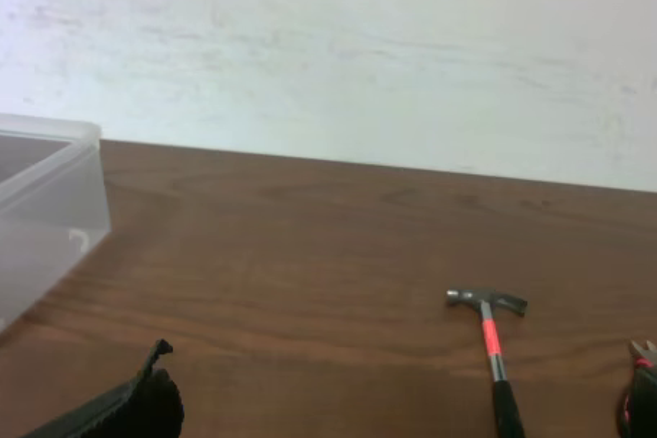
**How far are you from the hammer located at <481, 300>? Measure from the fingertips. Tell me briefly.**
Estimated at 29.6 cm.

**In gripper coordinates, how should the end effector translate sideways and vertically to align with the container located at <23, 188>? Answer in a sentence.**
Aligning the claw with the container located at <23, 188> in the tool frame takes 24.4 cm to the left and 2.5 cm down.

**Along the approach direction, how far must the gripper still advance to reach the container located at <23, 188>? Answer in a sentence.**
The container located at <23, 188> is 21.1 cm ahead.

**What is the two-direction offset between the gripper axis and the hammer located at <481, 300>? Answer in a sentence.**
Aligning the claw with the hammer located at <481, 300> in the end effector's frame takes 6.6 cm to the right and 13.5 cm down.

